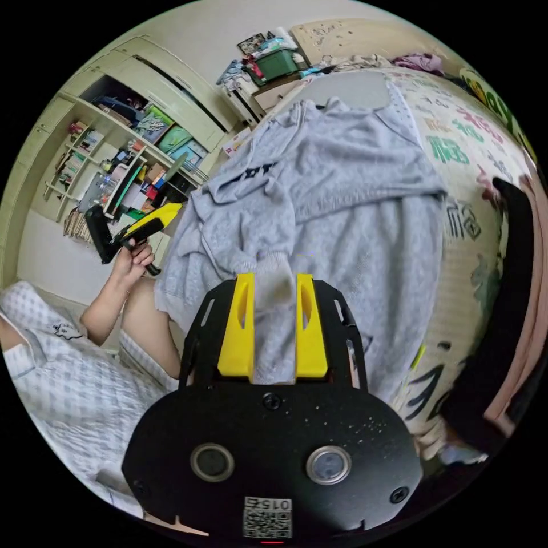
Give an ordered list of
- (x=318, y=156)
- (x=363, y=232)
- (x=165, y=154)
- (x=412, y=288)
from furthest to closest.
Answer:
1. (x=165, y=154)
2. (x=318, y=156)
3. (x=363, y=232)
4. (x=412, y=288)

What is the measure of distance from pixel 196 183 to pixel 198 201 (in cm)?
186.9

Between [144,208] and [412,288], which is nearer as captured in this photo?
[412,288]

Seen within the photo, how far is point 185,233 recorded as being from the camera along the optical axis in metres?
0.364

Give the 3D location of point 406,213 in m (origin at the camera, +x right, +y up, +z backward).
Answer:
(0.169, 0.083, -0.156)

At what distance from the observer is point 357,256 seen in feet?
0.582

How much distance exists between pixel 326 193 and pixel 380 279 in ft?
0.480

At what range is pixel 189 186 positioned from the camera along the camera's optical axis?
1.640m

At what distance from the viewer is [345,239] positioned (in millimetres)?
189

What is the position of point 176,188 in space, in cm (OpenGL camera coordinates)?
(-101.4, 92.2, -131.6)

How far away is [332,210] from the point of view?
0.205 m

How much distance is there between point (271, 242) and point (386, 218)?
0.164 metres

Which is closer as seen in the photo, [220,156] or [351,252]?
[351,252]

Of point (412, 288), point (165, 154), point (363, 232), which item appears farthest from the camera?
point (165, 154)

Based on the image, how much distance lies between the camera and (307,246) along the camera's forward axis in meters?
0.210

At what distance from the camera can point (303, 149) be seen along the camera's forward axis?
25.3 cm

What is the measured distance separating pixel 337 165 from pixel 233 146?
186.2 centimetres

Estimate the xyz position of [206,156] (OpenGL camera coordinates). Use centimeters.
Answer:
(-93.1, 164.1, -169.8)

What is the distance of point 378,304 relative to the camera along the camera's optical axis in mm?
155

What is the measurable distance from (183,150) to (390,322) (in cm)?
250.7

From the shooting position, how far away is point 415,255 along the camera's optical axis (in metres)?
0.142

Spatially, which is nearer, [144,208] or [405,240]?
[405,240]

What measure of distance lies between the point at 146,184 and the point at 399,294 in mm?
2541
